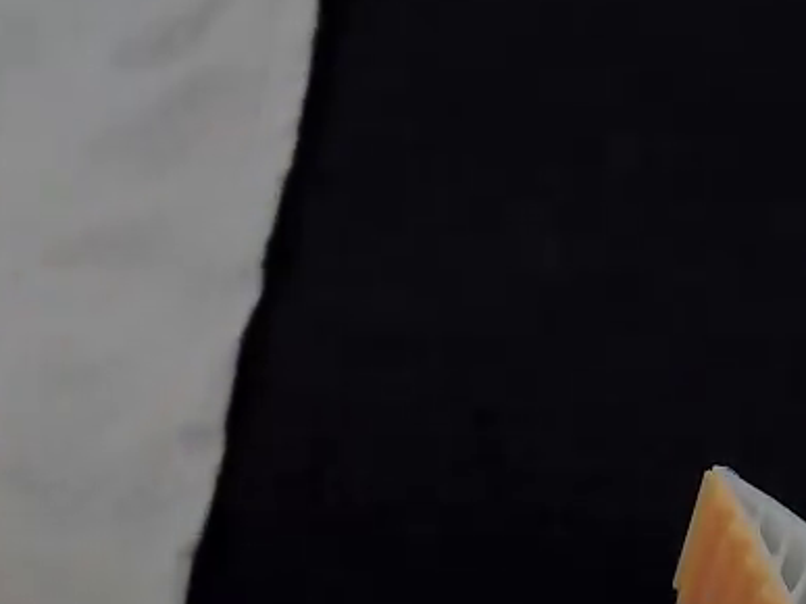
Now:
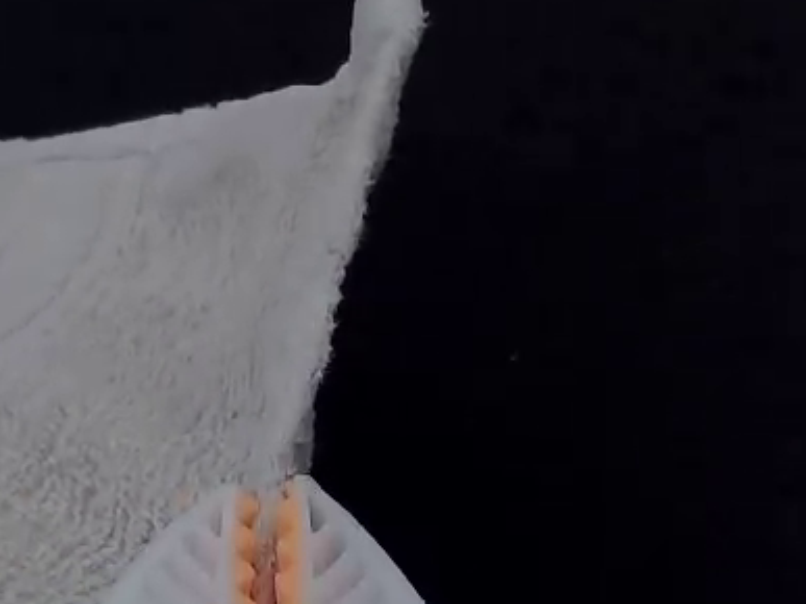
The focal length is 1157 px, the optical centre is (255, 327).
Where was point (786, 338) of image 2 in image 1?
[451, 147]
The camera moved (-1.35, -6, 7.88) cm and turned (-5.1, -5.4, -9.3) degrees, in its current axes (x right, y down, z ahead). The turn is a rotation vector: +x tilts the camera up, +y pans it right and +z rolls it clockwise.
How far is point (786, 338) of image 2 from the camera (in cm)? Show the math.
Match in image 1: (451, 147)
Lens distortion: too large to triangulate
Depth by eye ~ 18.8 cm
